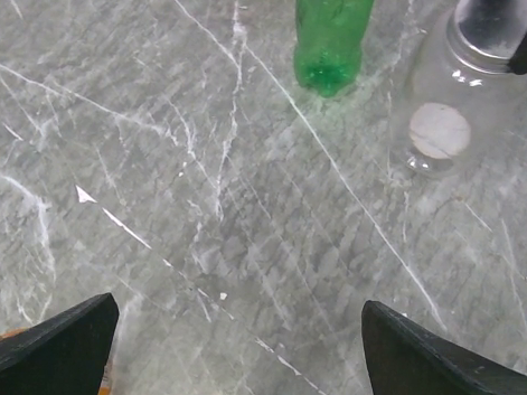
Checking alignment with the bottle at (331, 11): does the arm go left or right?
Answer:
right
How far does the arm still need to advance before the fingertips are even with the bottle at (331, 11)? [inches]
Answer:
roughly 10.4 inches
